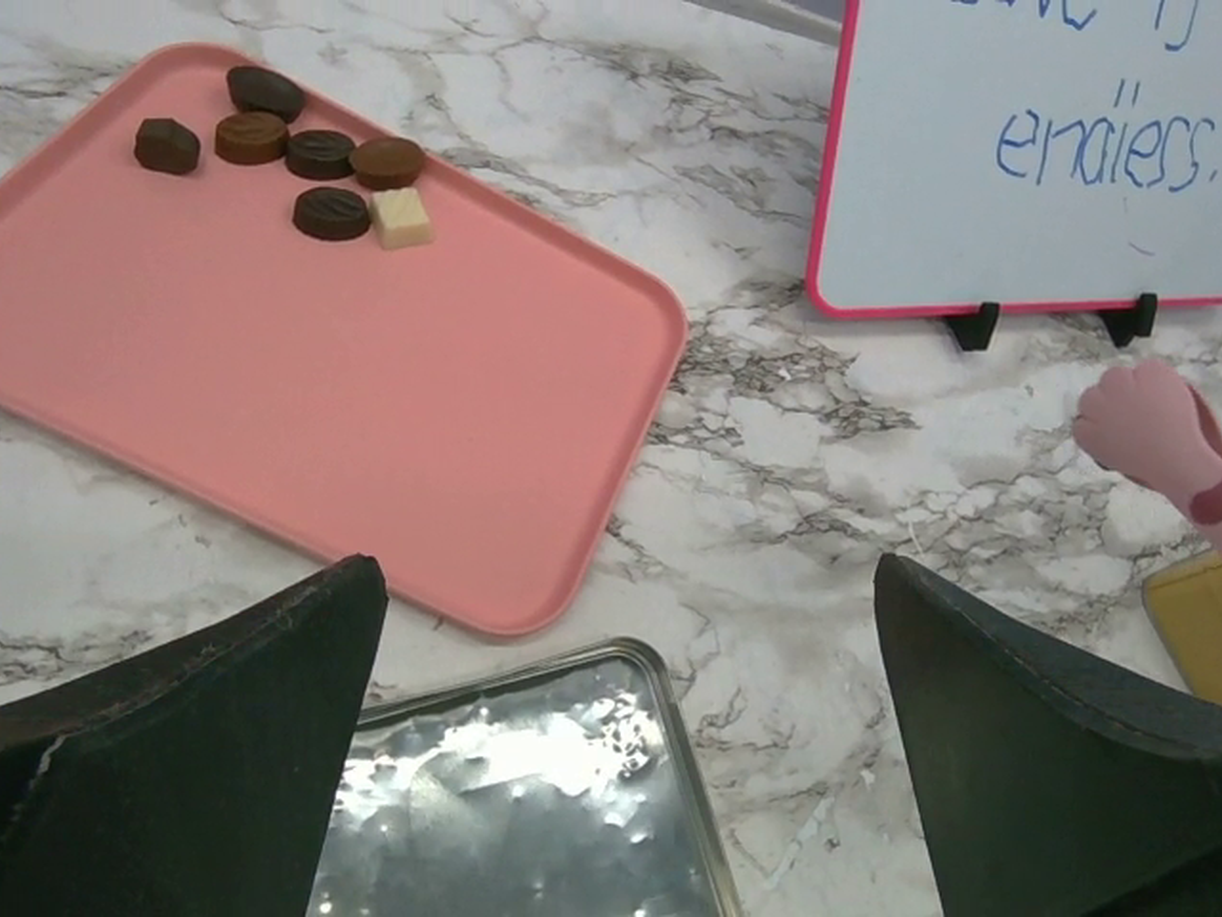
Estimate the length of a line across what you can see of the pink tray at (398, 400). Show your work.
Real size: about 30.9 cm
Edges: (6, 177), (628, 470)
Apparent size = sqrt((628 - 6)^2 + (470 - 177)^2) = 688 px
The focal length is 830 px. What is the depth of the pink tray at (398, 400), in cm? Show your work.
Distance from the camera = focal length * real size / apparent size = 830 * 30.9 / 688 = 37.3 cm
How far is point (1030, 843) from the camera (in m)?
0.088
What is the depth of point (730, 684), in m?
0.394
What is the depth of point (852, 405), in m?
0.491
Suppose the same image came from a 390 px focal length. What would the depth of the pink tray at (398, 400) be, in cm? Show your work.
Distance from the camera = focal length * real size / apparent size = 390 * 30.9 / 688 = 17.5 cm
